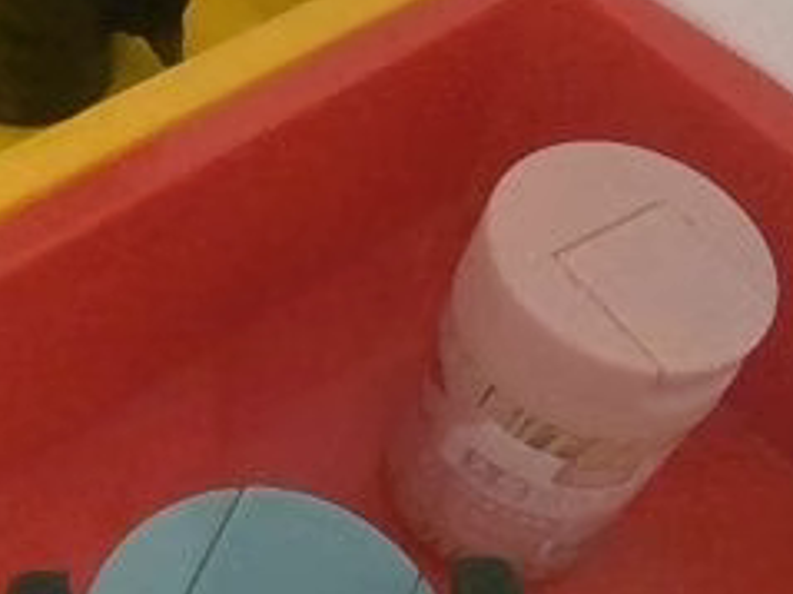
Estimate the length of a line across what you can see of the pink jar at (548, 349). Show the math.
Physical span ≈ 4.5 cm
Opposite edges: (449, 300), (698, 424)
Span in the image = sqrt((698 - 449)^2 + (424 - 300)^2) = 278 px
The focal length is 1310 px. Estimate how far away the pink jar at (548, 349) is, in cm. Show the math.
Distance = focal length * physical span / span in the image = 1310 * 4.5 / 278 = 21.2 cm
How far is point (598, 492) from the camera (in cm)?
22.7
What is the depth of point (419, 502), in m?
0.253
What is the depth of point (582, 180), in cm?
21.7
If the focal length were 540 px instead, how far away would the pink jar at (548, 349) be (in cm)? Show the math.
Distance = focal length * physical span / span in the image = 540 * 4.5 / 278 = 8.7 cm
